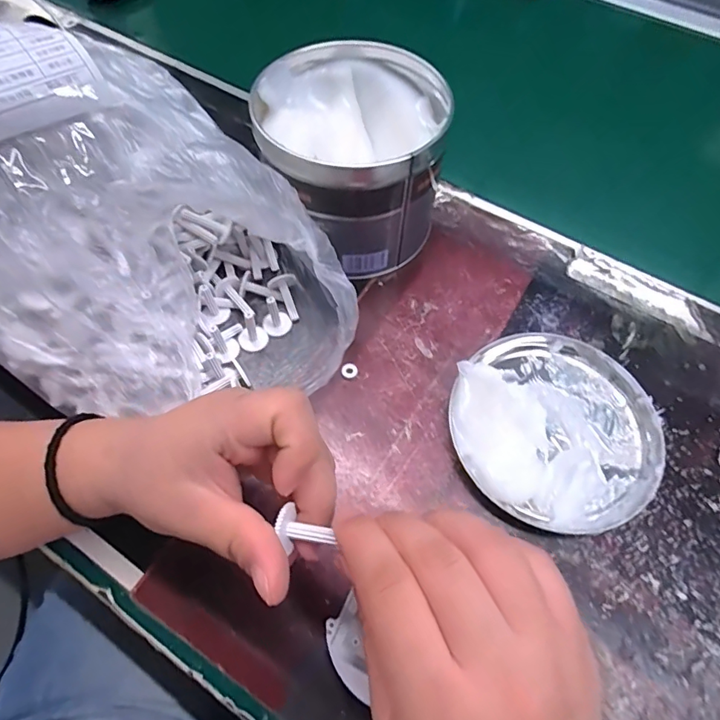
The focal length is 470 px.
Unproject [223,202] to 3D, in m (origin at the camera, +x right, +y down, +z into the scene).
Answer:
(-0.078, -0.090, 0.271)

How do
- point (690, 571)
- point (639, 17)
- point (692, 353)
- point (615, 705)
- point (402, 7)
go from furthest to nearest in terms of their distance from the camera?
point (402, 7)
point (639, 17)
point (692, 353)
point (690, 571)
point (615, 705)

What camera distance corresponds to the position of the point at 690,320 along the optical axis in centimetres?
34.7

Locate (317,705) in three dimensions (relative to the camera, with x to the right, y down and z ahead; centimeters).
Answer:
(-2.1, 17.2, 22.9)

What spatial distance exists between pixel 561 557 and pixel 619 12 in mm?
671

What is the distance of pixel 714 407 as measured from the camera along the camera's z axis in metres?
0.31

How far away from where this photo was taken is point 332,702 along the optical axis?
0.754ft

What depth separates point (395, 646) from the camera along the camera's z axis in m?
0.13

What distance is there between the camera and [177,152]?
0.26 meters

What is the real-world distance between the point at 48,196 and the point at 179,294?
0.293 ft

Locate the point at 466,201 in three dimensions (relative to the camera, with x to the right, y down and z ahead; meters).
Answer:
(0.090, -0.134, 0.401)

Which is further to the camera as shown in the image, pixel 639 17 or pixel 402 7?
pixel 402 7

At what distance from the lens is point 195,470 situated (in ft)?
0.59

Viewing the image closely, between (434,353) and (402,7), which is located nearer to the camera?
(434,353)

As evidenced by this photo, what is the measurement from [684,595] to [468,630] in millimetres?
200

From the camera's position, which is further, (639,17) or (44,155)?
(639,17)

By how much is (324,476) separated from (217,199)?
0.567 ft

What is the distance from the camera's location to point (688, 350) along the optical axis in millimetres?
334

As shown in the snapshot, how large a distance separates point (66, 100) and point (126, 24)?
1.382ft

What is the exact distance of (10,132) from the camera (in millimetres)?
238

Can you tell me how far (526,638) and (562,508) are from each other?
0.16 metres

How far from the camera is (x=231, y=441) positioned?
17.5cm

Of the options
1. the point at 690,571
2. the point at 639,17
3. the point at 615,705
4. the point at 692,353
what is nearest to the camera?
the point at 615,705
